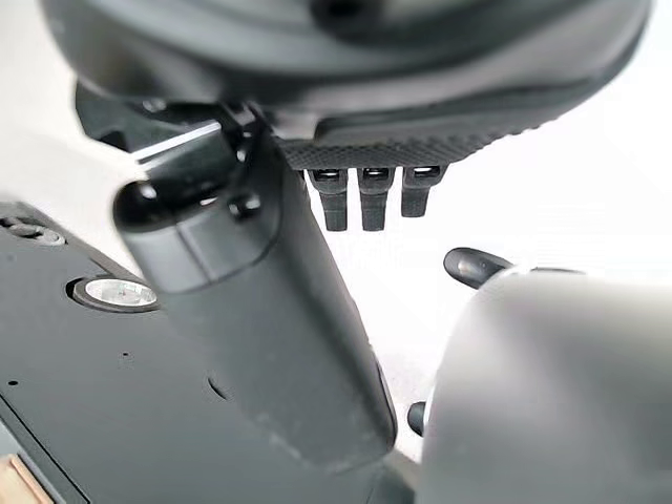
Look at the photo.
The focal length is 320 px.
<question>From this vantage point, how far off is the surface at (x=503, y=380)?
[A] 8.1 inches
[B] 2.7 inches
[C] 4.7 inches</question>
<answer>[C]</answer>
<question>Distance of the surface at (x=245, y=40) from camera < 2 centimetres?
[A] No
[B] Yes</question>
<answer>[A]</answer>
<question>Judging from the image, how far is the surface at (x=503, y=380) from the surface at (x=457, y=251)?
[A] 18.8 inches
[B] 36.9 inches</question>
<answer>[A]</answer>
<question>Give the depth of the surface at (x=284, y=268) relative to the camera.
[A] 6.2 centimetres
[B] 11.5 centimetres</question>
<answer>[A]</answer>
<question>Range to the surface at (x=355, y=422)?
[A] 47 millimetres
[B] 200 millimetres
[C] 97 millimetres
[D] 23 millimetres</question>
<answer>[C]</answer>
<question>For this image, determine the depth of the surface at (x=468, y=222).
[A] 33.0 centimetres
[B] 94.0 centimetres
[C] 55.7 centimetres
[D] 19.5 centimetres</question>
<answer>[C]</answer>
